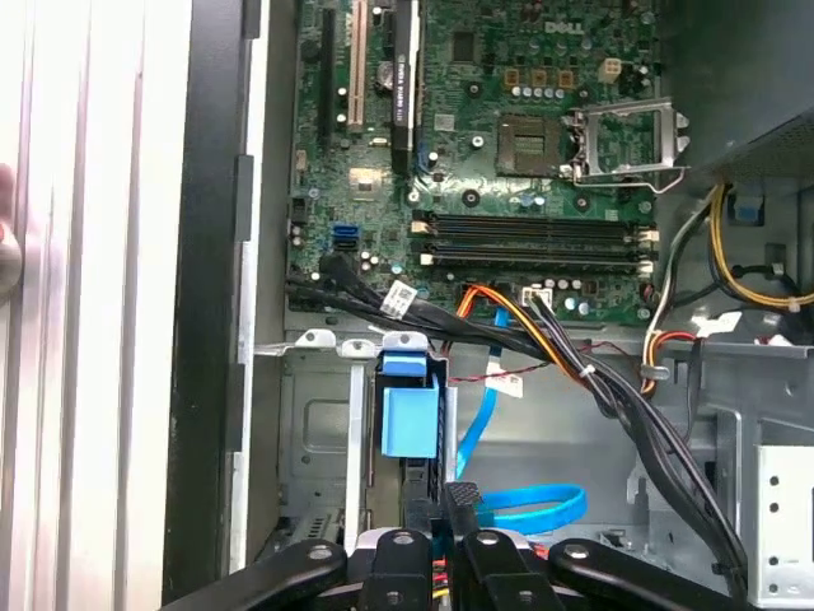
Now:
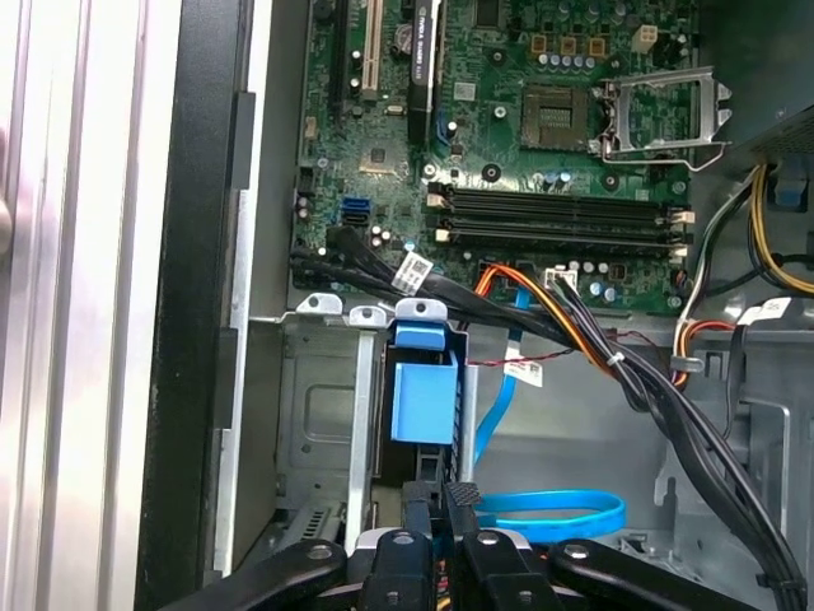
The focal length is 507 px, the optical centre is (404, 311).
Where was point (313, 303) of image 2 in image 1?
[310, 338]
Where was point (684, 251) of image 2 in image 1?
[650, 267]
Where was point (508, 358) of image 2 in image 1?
[489, 373]
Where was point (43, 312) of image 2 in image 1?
[54, 338]
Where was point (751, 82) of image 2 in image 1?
[707, 110]
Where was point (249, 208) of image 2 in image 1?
[251, 257]
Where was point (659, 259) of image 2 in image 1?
[628, 274]
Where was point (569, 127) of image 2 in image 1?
[542, 154]
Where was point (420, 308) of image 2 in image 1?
[404, 340]
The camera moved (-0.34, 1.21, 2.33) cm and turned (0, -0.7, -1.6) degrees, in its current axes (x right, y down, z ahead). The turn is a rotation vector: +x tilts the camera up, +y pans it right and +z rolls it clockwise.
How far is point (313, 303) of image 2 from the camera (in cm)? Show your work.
In image 1: (310, 338)
Lens distortion: small
With the camera's turn undone = (310, 338) rotated by (0, 0.7, 1.6) degrees = (316, 335)
Shift in y = 335 - 303 = 32 px
Pixels from centre = 335 - 311 = 24 px
Depth = (focal length · move down - pixels from centre · move ahead) / shift = (507 · 1.21 - 24 · 2.33) / 32 = (613.47 - 55.92) / 32 = 557.55 / 32 = 17.4 cm
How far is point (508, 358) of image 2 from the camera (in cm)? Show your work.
In image 1: (489, 373)
Lens distortion: small
With the camera's turn undone = (489, 373) rotated by (0, 0.7, 1.6) degrees = (494, 376)
Shift in y = 376 - 358 = 18 px
Pixels from centre = 376 - 311 = 65 px
Depth = (focal length · move down - pixels from centre · move ahead) / shift = (507 · 1.21 - 65 · 2.33) / 18 = (613.47 - 151.45) / 18 = 462.02 / 18 = 25.7 cm
